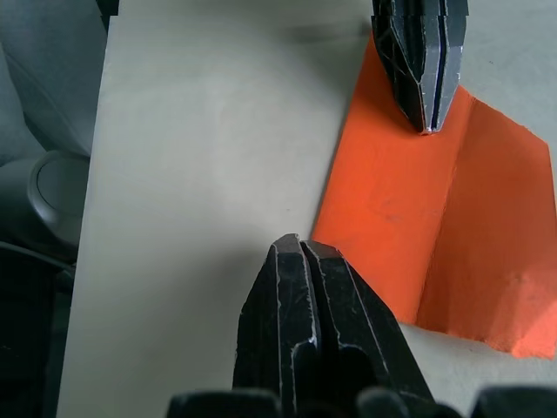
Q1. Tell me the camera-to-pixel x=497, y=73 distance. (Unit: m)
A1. 0.147 m

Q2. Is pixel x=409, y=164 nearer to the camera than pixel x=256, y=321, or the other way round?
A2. Pixel x=256, y=321

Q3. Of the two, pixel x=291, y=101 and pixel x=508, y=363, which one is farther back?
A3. Pixel x=291, y=101

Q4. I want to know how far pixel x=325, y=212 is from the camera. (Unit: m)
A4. 0.123 m

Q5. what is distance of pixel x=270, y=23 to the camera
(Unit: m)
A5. 0.162 m

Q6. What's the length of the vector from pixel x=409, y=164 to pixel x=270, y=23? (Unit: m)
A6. 0.095 m

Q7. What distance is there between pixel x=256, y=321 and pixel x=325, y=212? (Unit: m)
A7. 0.068 m

